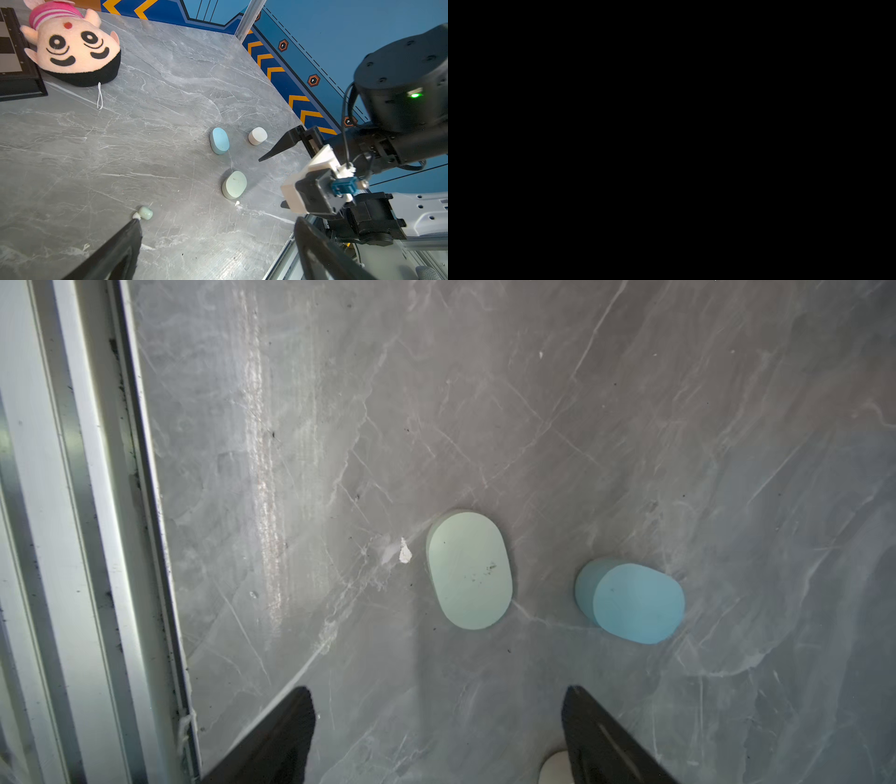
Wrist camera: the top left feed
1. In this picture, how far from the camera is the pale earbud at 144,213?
9.4 in
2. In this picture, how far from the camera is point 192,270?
9.5 in
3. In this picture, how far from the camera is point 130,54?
15.7 in
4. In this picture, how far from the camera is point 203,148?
14.1 in
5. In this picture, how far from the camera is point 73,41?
9.5 in
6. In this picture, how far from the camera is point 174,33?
21.1 in
